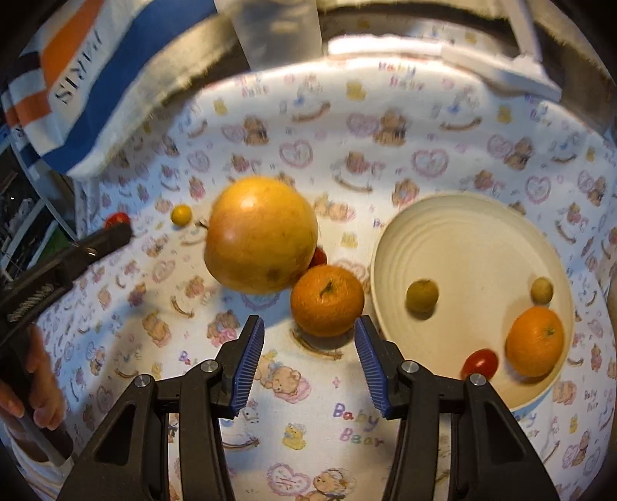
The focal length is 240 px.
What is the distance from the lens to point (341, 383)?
14.2cm

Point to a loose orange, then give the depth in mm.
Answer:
(327, 300), 142 mm

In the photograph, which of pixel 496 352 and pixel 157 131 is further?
pixel 157 131

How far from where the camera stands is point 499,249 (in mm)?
166

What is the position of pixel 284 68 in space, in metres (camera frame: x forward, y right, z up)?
(0.161, -0.022, 0.173)

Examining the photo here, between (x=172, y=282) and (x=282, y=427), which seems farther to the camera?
(x=172, y=282)

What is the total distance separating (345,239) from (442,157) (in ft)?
0.404

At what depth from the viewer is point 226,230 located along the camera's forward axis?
13.1 cm

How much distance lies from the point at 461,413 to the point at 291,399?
0.112m

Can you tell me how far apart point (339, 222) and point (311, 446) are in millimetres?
196

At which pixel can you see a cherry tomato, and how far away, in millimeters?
[480,363], 109 millimeters

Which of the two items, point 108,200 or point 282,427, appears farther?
point 108,200

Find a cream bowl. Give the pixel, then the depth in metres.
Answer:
[462, 231], 0.187 metres

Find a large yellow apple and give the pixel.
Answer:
[261, 235]

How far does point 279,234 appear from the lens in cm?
13.6

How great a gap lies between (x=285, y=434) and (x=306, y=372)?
4.7 centimetres

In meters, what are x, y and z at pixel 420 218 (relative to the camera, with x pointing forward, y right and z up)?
(0.194, 0.101, 0.037)

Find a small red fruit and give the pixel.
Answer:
(319, 256)

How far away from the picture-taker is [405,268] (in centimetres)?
17.9

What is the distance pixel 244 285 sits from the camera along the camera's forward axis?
148 millimetres

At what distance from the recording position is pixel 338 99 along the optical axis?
16.4 centimetres

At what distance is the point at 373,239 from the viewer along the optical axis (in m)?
0.211
